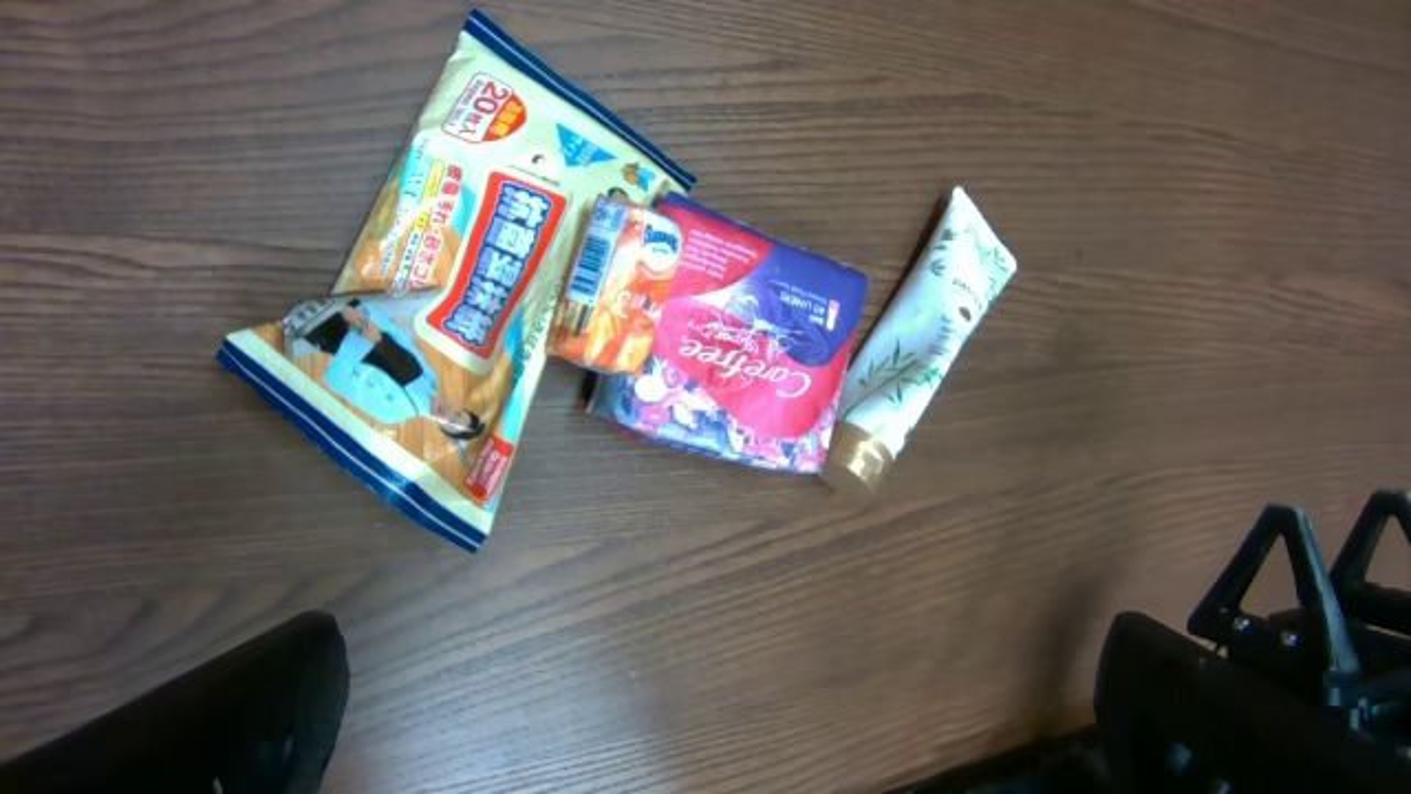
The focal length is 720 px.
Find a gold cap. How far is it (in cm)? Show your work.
Pixel: (860, 459)
Edges: (832, 450), (883, 475)
Span in pixels = √((883 - 832)² + (475 - 450)²) = 57 px
True span ≈ 3.5 cm
Depth = focal length × true span / span in pixels = 720 × 3.5 / 57 = 44.2 cm
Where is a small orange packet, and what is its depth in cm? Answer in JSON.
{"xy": [607, 283], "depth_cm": 31.3}
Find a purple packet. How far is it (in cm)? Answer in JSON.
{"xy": [739, 336], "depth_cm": 36.8}
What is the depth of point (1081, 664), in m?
0.57
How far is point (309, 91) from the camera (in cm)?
33.6
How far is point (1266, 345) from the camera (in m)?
0.64
